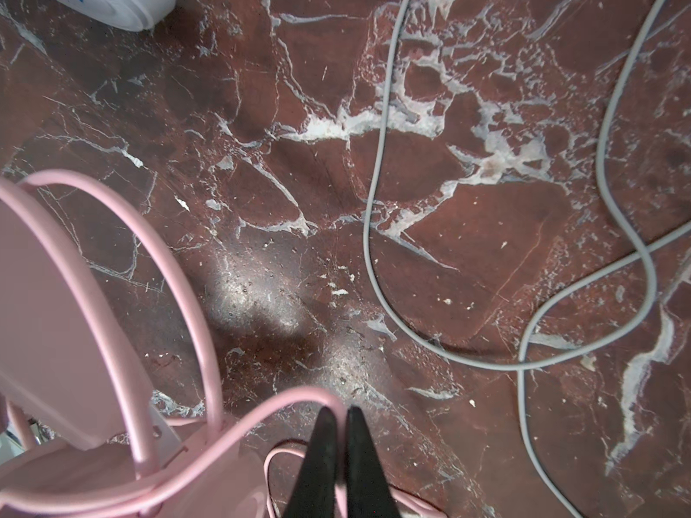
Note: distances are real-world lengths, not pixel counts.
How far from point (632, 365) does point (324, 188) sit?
0.233 m

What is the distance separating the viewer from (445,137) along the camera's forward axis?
0.191 meters

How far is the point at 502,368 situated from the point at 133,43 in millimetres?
348

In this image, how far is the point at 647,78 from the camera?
16.9cm

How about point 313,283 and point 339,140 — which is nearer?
point 339,140

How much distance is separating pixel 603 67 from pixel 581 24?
0.026 meters

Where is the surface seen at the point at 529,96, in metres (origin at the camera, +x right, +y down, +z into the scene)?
(0.112, -0.094, 0.179)

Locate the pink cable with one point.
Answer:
[286, 395]

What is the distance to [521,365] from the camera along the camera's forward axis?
19.5cm

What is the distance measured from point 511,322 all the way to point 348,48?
8.11 inches

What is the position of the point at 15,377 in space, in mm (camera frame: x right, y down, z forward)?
(-111, 37, 96)

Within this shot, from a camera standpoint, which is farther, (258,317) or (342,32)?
(258,317)

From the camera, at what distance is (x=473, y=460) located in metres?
0.228

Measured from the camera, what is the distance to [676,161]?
0.173m

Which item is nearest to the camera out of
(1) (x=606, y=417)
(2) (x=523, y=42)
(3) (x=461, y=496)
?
(2) (x=523, y=42)

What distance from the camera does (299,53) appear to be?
0.197m

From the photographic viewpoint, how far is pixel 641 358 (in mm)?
195

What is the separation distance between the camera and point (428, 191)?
0.199 meters
